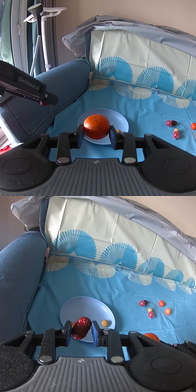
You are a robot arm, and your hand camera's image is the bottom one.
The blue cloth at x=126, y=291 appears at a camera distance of 25.4 in.
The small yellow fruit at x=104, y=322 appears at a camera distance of 16.7 in.
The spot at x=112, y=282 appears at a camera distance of 26.3 in.
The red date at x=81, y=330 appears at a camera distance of 5.3 in.
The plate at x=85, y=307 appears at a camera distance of 18.7 in.
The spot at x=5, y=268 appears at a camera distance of 10.9 in.
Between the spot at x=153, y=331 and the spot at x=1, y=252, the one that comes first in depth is the spot at x=1, y=252.
